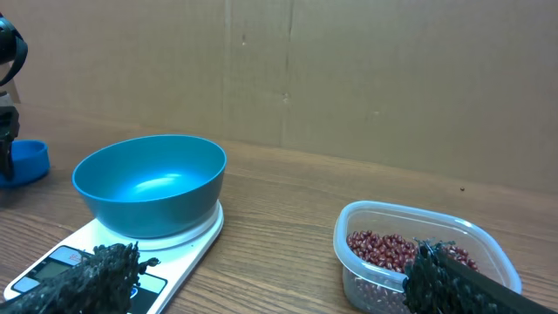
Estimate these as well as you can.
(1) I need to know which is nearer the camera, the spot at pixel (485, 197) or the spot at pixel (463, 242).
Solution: The spot at pixel (463, 242).
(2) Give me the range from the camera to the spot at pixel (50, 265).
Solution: Around 0.293 m.
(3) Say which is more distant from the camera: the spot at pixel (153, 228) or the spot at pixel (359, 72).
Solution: The spot at pixel (359, 72).
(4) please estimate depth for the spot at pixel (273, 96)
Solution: Around 0.621 m.
